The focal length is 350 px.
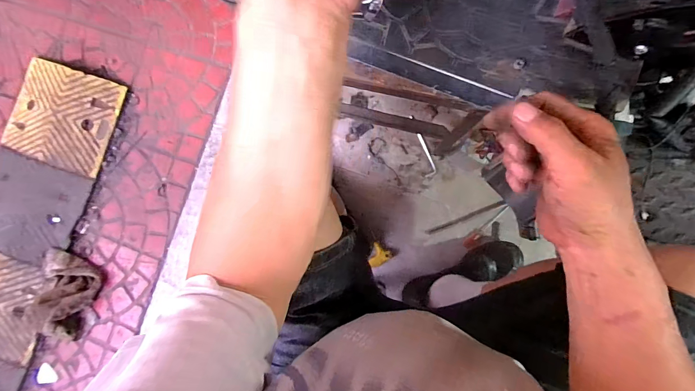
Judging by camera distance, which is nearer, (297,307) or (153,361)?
(153,361)

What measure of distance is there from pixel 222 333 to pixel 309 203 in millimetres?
112

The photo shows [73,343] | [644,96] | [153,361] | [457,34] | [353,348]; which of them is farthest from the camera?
[73,343]

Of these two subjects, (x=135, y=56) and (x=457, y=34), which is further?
(x=135, y=56)

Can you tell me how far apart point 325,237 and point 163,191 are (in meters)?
0.634

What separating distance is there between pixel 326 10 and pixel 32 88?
111.4cm

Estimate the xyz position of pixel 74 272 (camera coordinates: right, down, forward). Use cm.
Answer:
(-67.7, 19.1, 87.8)

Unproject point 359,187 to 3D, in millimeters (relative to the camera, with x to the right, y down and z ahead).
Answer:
(28, -19, 817)

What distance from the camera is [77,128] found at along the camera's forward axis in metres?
0.893

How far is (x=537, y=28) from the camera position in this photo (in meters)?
0.382

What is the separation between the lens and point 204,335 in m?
0.246

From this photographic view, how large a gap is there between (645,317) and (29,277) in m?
1.217

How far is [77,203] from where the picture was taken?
0.907 m

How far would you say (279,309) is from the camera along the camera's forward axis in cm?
32.9

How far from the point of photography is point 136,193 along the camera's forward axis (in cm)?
88.6

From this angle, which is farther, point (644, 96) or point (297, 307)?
point (644, 96)

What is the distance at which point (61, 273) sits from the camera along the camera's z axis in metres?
0.872

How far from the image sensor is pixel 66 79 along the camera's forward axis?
90.3cm

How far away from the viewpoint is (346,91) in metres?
0.842

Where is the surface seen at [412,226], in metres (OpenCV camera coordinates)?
(0.157, 0.074, 0.857)

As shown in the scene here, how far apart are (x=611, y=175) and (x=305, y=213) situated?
0.719ft

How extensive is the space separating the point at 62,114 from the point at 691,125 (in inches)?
58.03

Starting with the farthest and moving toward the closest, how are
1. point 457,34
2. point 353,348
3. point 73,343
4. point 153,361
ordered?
point 73,343 > point 457,34 > point 353,348 > point 153,361
